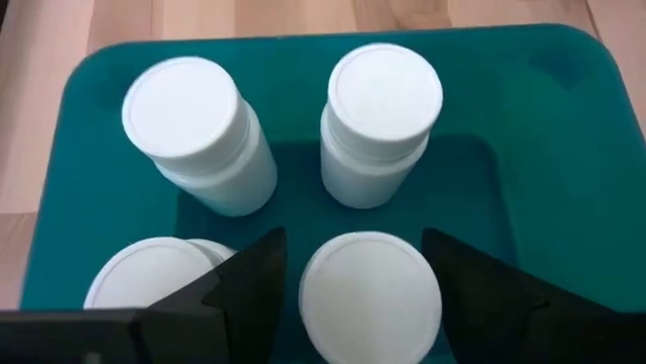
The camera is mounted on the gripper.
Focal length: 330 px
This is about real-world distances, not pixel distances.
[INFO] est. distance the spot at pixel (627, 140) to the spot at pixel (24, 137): 0.283m
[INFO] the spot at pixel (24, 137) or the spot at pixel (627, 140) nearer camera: the spot at pixel (627, 140)
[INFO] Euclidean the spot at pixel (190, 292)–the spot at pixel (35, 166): 0.180m
